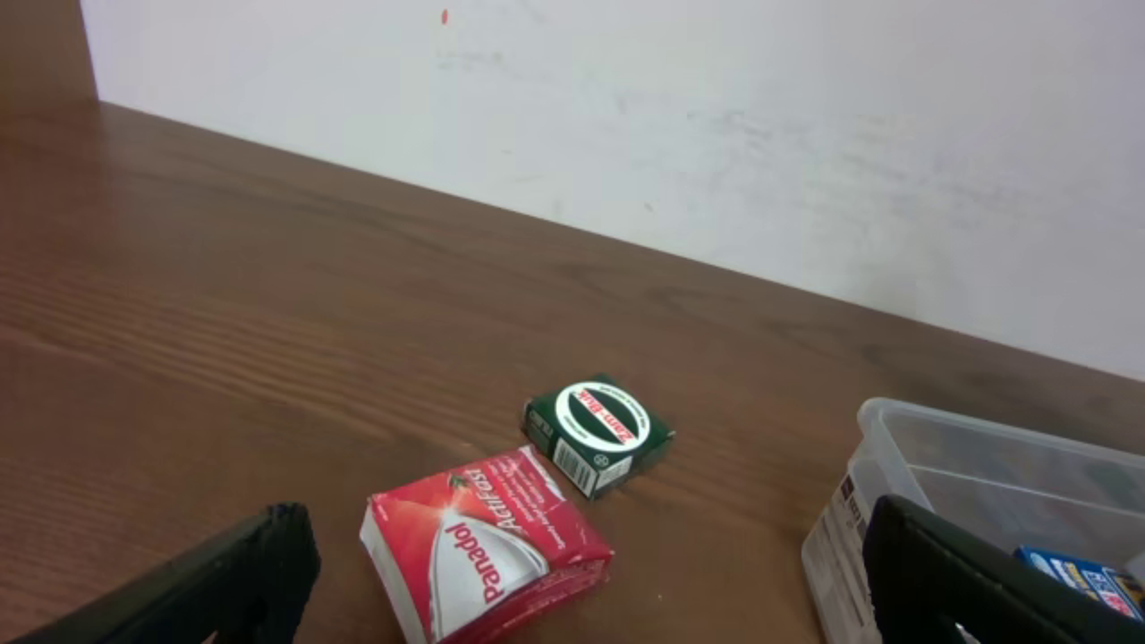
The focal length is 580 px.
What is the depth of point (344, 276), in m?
0.435
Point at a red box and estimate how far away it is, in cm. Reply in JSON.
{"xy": [487, 559], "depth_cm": 22.8}
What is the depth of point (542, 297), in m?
0.481
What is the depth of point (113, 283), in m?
0.365
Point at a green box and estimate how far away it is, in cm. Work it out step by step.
Pixel: (600, 430)
Opposite edges: (554, 391), (637, 471)
Size in pixels = sqrt((637 - 554)^2 + (471 - 391)^2) = 115 px
Real size: about 6.5 cm
Depth = focal length * real size / size in pixels = 580 * 6.5 / 115 = 32.8 cm
